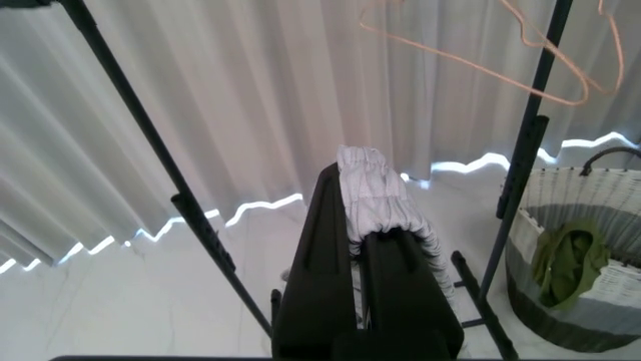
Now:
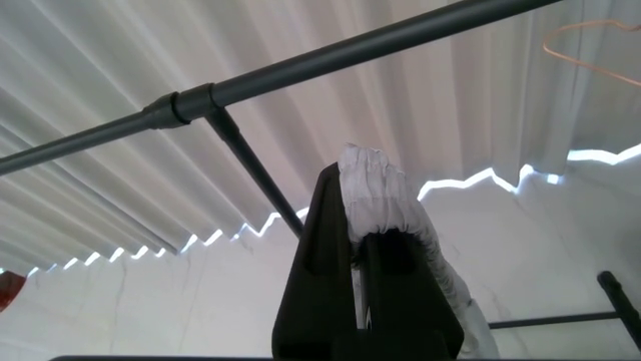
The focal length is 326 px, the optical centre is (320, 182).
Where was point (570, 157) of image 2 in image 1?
[433, 167]
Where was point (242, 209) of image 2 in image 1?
[140, 212]
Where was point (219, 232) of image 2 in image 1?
[111, 238]
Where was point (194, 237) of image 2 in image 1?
[79, 245]
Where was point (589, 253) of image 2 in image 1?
[446, 239]
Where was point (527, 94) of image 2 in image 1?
[392, 105]
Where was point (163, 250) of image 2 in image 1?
[37, 261]
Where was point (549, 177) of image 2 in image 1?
[421, 184]
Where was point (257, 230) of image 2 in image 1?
[153, 235]
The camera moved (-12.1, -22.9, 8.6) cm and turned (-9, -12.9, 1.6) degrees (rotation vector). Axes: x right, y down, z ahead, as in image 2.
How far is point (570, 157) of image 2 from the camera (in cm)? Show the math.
Same point in image 1: (433, 167)
Lens distortion: small
With the camera's turn undone = (433, 167) rotated by (9, 12.9, -1.6) degrees = (526, 105)
Parallax in y = 105 − 157 = -52 px
Pixels from centre = 105 − 182 = -77 px
Depth = (focal length × move down − pixels from centre × move ahead) / parallax = (326 × (-22.9) − (-77) × 8.6) / (-52) = (-7465.4 − (-662.2)) / (-52) = -6803.2 / (-52) = 130.8 cm
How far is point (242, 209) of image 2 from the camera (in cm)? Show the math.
Same point in image 1: (140, 212)
Lens distortion: small
With the camera's turn undone = (140, 212) rotated by (9, 12.9, -1.6) degrees = (227, 164)
Parallax in y = 164 − 209 = -45 px
Pixels from centre = 164 − 182 = -18 px
Depth = (focal length × move down − pixels from centre × move ahead) / parallax = (326 × (-22.9) − (-18) × 8.6) / (-45) = (-7465.4 − (-154.8)) / (-45) = -7310.6 / (-45) = 162.5 cm
